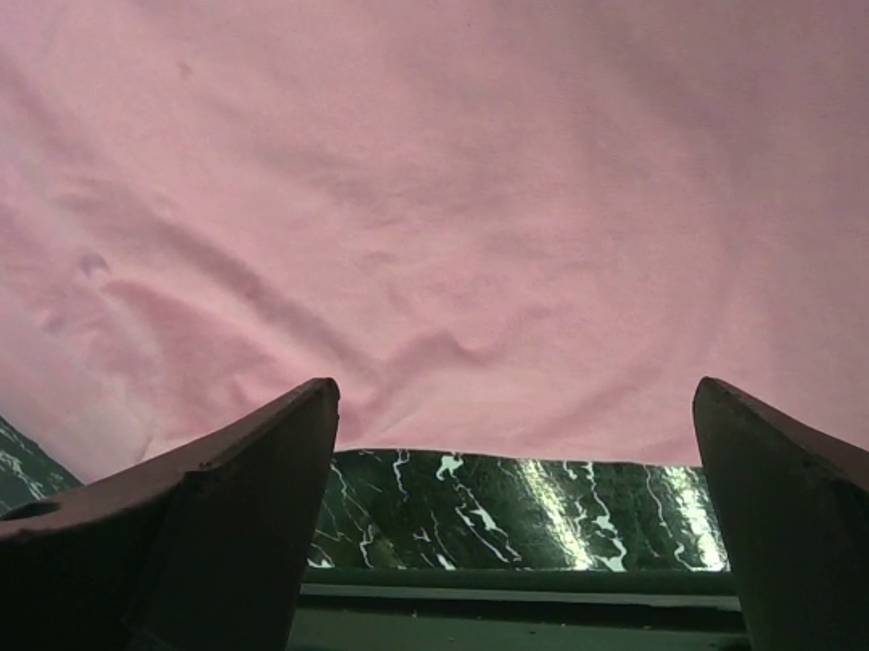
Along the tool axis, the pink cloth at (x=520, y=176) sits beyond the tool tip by 96 millimeters.
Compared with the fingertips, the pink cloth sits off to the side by 2 millimeters right.
